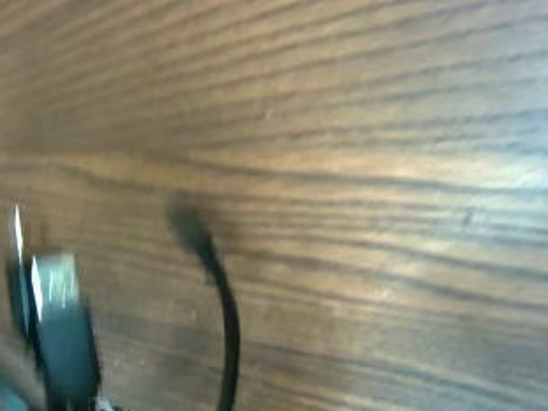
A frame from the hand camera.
Query: What's the depth to the point at (409, 203) in mm? No need to be exact.
Result: 184 mm
Query: Which is nearer in depth, the point at (429, 267) or the point at (59, 39)?
Result: the point at (429, 267)
Query: Between the point at (525, 11) and the point at (266, 390), which is further from where the shot was taken?
Result: the point at (266, 390)
Query: If I'm looking through this camera, how far away is the point at (173, 189) in mm? No need to be exact.
Result: 238 mm
Query: At what distance from the camera does the point at (360, 237) appear in mm? No need to be exact.
Result: 194 mm
Query: Roughly how far is the point at (429, 267) from the point at (266, 390) in the actual scene in mm? No need to be exact.
Result: 81 mm
